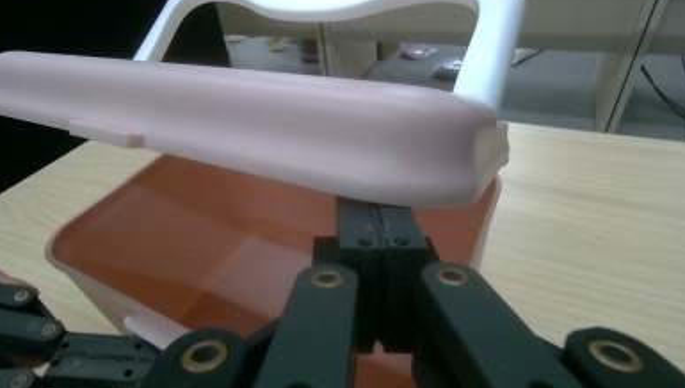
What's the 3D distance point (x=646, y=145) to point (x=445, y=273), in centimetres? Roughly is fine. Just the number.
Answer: 47
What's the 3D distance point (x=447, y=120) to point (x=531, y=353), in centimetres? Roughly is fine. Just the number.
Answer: 5
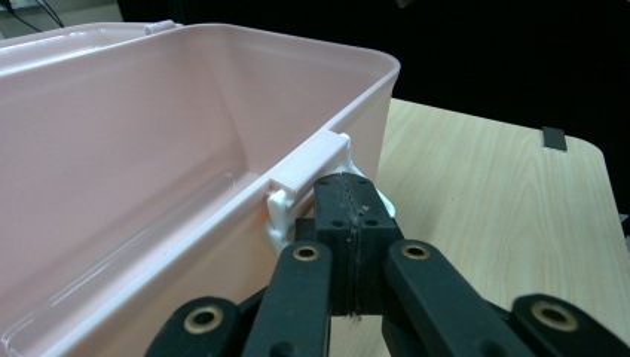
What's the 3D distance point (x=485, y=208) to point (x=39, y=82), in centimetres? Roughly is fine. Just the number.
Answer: 31
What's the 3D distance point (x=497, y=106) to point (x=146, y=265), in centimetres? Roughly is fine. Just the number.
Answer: 81
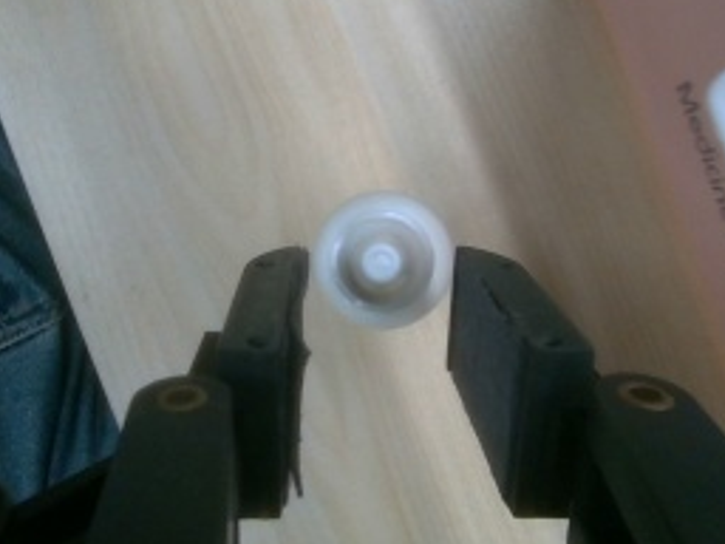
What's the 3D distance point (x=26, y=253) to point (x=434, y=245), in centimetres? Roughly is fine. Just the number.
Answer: 21
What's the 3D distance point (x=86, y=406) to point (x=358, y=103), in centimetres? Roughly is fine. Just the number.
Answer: 17
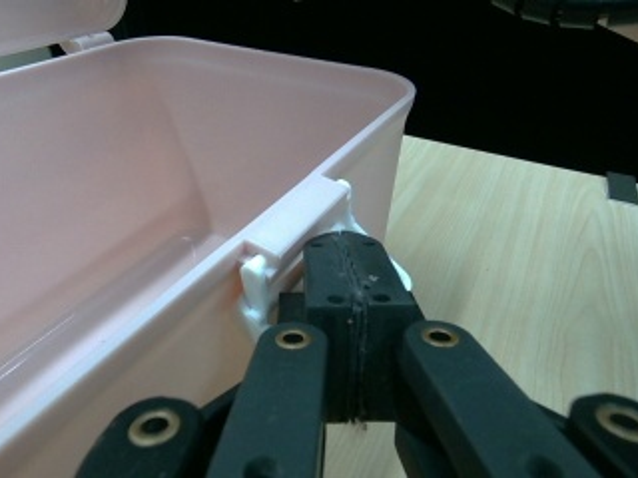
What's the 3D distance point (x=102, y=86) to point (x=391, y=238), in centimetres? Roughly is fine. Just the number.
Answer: 20
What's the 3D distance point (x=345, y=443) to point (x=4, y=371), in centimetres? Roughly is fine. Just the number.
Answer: 17
